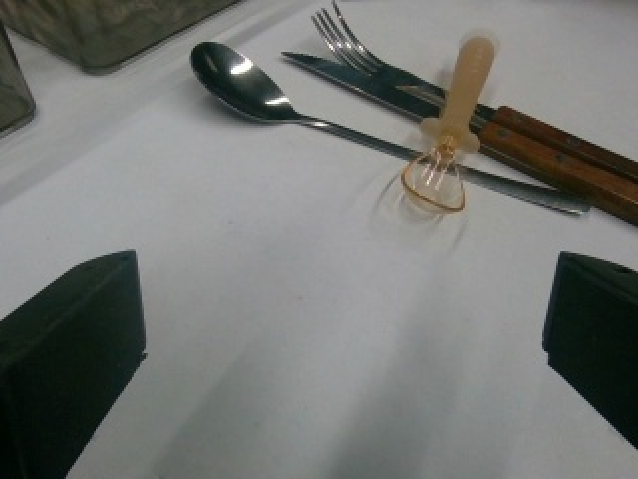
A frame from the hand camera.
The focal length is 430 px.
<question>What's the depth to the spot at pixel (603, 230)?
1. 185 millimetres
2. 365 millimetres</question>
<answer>1</answer>
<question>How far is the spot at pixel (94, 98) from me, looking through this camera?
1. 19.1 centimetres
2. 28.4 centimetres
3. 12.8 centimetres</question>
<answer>1</answer>
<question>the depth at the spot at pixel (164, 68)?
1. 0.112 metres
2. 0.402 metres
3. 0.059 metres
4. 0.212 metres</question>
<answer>4</answer>
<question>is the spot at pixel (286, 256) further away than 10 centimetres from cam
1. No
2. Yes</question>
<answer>2</answer>
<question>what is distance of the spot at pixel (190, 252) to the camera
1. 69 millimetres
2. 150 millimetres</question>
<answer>2</answer>
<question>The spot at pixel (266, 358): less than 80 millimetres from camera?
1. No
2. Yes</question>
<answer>1</answer>
